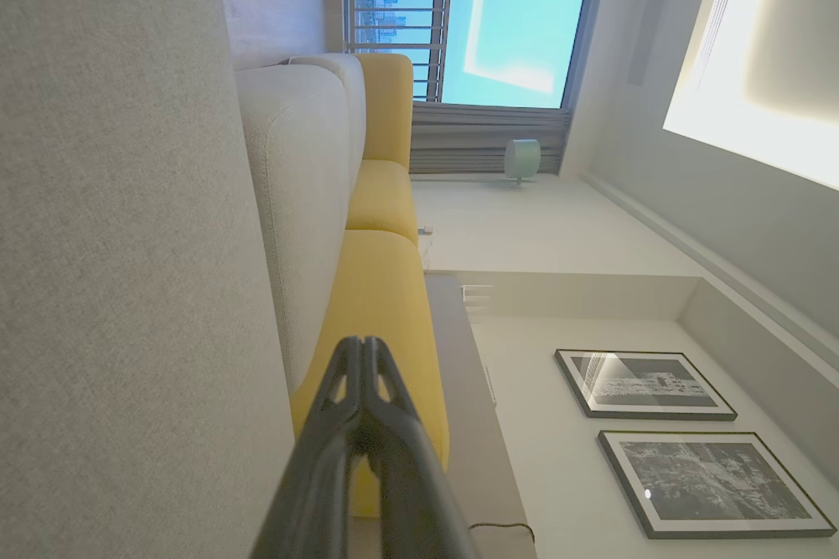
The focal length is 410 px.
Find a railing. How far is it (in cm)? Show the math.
Position in the image: (379, 33)
Edges: (345, 48), (445, 48)
Size in the image = 445 - 345 = 100 px
Physical size ~ 82.5 cm
Distance = focal length * physical size / size in the image = 410 * 82.5 / 100 = 338.2 cm
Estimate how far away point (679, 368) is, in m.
1.84
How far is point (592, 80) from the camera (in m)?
3.21
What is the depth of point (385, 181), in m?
2.32
